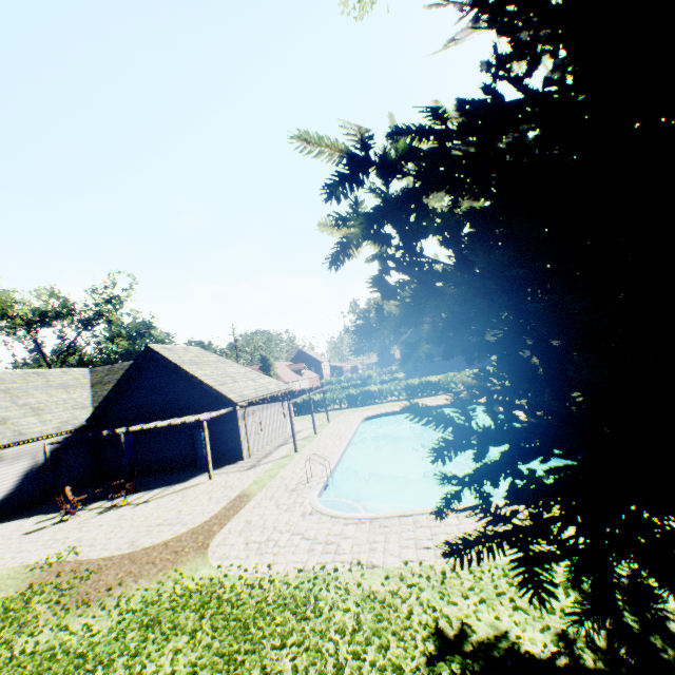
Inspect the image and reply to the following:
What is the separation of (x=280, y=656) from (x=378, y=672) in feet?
5.33

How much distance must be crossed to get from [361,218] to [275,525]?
10133mm

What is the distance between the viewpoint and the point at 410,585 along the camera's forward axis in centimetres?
660

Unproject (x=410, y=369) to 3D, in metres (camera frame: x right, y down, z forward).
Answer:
(15.68, 6.88, 72.19)

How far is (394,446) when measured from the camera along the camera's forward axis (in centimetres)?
2928

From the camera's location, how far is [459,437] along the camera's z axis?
9.66 ft

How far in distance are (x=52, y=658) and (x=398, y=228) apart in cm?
961

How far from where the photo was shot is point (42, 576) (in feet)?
31.6

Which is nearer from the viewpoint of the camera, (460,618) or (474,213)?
(474,213)

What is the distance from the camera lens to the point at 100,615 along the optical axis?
7309mm

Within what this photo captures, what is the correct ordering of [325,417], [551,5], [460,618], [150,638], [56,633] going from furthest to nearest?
[325,417]
[56,633]
[150,638]
[460,618]
[551,5]

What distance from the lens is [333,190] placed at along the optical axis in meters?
3.30

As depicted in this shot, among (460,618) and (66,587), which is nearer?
(460,618)

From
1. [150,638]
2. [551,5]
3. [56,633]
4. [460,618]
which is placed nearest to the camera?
[551,5]

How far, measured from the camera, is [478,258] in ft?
10.4

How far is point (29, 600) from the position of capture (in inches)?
326

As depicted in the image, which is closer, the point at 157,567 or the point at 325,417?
the point at 157,567

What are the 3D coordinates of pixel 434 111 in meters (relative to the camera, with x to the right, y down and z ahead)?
(0.93, -2.17, 3.24)

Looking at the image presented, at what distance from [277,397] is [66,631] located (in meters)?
16.6

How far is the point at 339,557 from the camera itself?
8055mm

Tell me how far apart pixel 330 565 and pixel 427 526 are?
272 cm

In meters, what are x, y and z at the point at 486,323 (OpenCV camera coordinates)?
(1.39, -0.13, 3.14)

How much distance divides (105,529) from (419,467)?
53.9 feet
